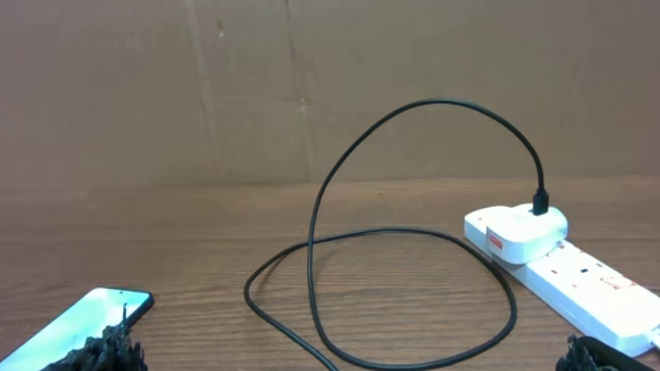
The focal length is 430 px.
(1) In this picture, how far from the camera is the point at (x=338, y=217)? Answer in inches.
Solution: 21.6 inches.
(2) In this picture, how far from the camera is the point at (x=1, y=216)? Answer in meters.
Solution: 0.679 meters.
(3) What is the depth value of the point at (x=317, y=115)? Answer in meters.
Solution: 0.624 meters.
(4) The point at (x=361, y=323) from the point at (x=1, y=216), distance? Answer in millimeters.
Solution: 612 millimeters.
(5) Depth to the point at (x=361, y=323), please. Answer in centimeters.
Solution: 36.5 centimeters.
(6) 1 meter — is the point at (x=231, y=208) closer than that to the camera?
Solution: Yes.
